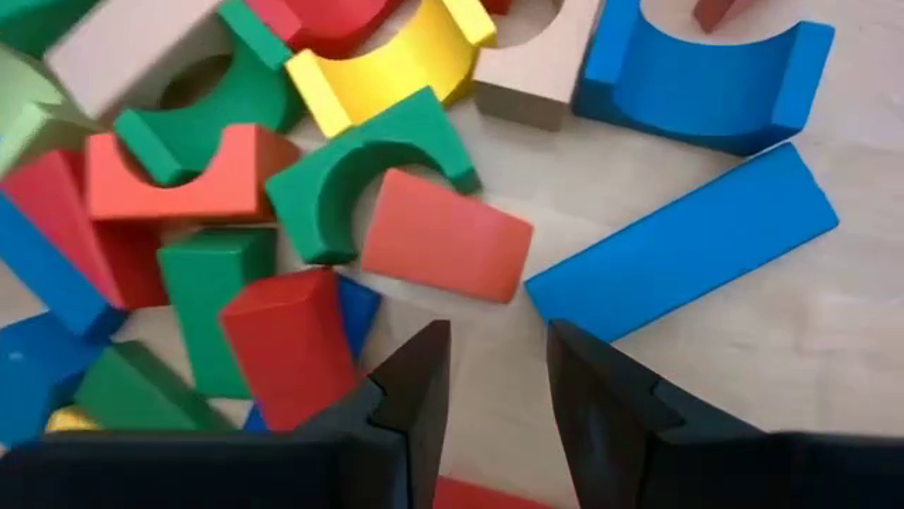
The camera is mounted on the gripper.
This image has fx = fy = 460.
[request] What gripper opening do I need for the long blue block seen at (726, 228)? (Unit: cm) Roughly is fine. Tell me briefly.
[reply] About 3cm across.
[request] What's the span of the long blue block seen at (726, 228) along its longest direction? (Unit: cm) Roughly is fine. Tell me briefly.
[reply] Estimated 9cm.
[request] Who is nearer to the camera, the red block seen at (280, 320) or the wider blue block seen at (48, 355)? Answer in a sentence.
[reply] I'd say the red block.
